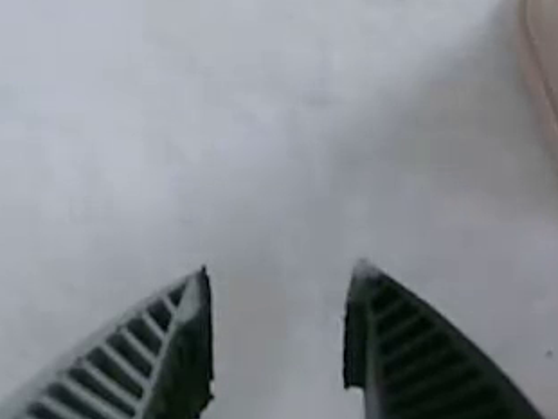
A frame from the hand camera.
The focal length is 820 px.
Q1. From where this photo was taken, how far away is the surface at (130, 162)? Round it.
A1. Approx. 19 cm.

Q2. What's the z-distance of the surface at (71, 56) from the camera? Round it.
A2. Approx. 19 cm.

Q3. Camera-to-surface at (414, 29) range? Round it.
A3. Approx. 19 cm.

